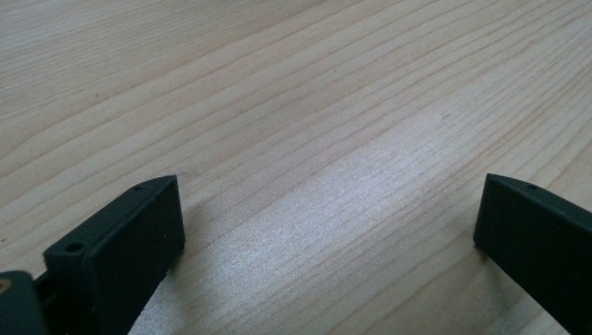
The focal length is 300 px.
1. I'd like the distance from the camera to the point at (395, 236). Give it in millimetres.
115 mm.
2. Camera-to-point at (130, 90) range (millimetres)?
145 mm.
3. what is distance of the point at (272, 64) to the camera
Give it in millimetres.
153 mm.
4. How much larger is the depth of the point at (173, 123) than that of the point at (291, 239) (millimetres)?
23 mm.
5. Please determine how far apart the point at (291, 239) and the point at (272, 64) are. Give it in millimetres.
88 mm.
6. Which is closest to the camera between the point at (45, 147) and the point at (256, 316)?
The point at (256, 316).
